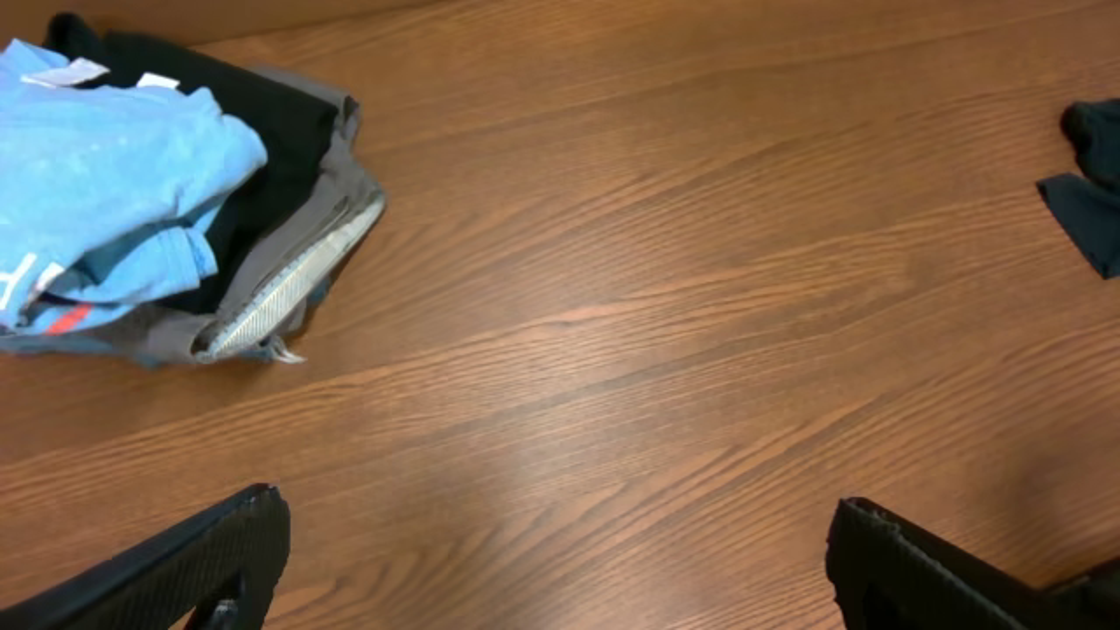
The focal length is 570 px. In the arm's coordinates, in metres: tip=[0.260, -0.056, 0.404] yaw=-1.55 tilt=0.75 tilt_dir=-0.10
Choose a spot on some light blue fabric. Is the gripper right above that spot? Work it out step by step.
Light blue fabric: at (126, 160)
Spot straight below the gripper: (503, 491)
Offset right in the image ≈ -0.253 m
Offset up in the image ≈ 0.202 m
Image right, in the arm's axes = (cos(yaw), sin(yaw)) = (cos(-1.55), sin(-1.55)) = (0.021, -1.000)
Image up, in the arm's axes = (-sin(yaw), cos(yaw)) = (1.000, 0.021)
Move = offset right × image right + offset up × image up = -0.253 × (0.021, -1.000) + 0.202 × (1.000, 0.021) = (0.197, 0.257) m
Goal = tip + move = (0.260, -0.056) + (0.197, 0.257) = (0.457, 0.201) m
Distance to move = √(0.197² + 0.257²) = 0.324 m
Lined up (within 0.02 m)? 0.324 ≥ 0.02, so no
